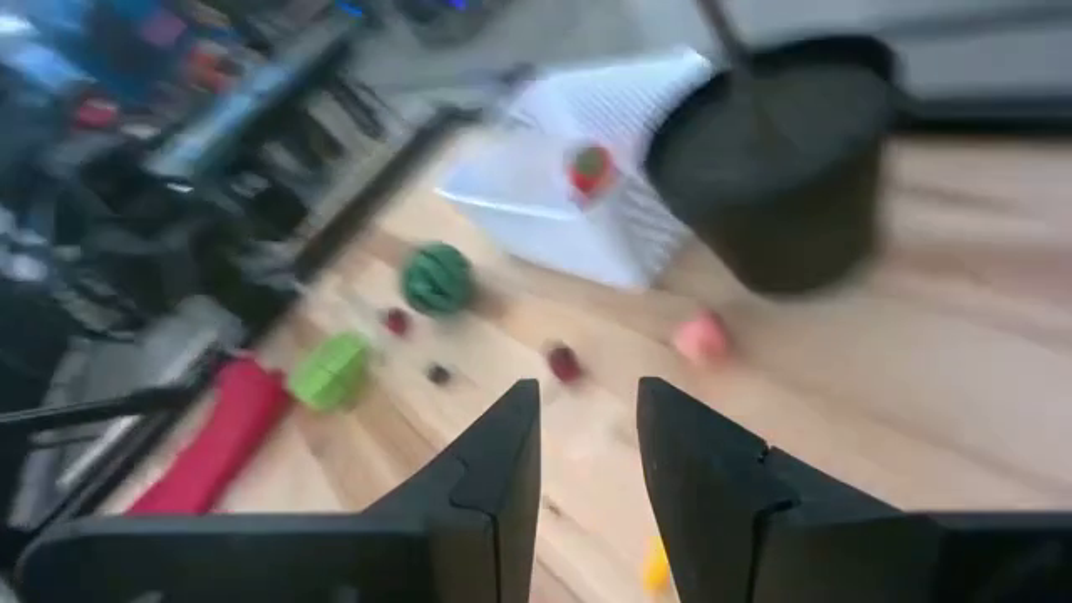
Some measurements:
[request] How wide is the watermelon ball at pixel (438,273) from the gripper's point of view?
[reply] About 60 mm.
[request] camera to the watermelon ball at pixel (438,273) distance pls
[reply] About 440 mm.
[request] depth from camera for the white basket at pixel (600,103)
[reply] About 460 mm.
